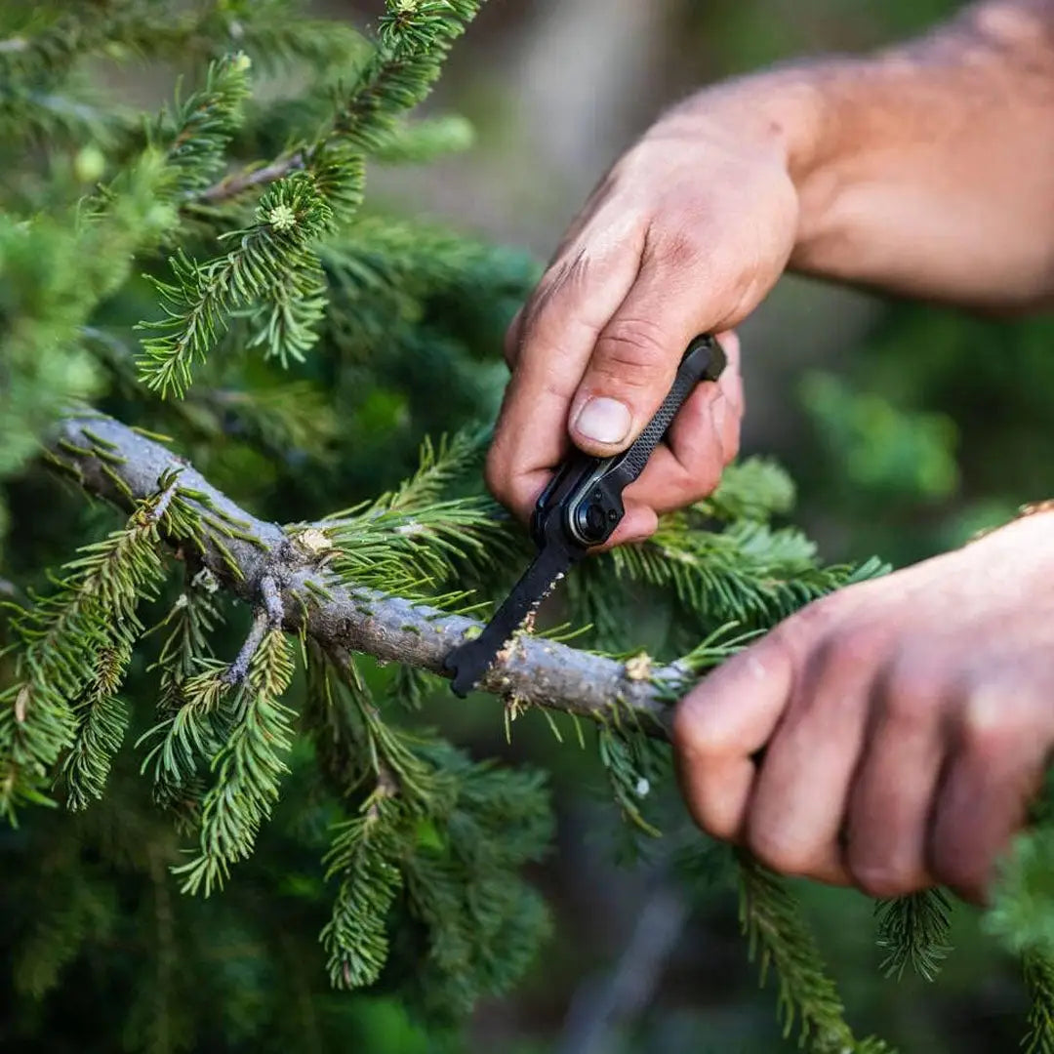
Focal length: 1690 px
How distant is the folding knife at (x=580, y=518) from the point at (x=380, y=86)?
approx. 16.6 cm

which one closer to camera, the folding knife at (x=580, y=518) or the point at (x=1015, y=798)?
the point at (x=1015, y=798)

hey which is further back, the point at (x=11, y=847) or the point at (x=380, y=86)
the point at (x=11, y=847)

In the actual world, the point at (x=11, y=847) is how far from the point at (x=723, y=608)?
approx. 32.0 cm

Depth of the point at (x=723, y=608) from the viewer?
approx. 61.8 cm

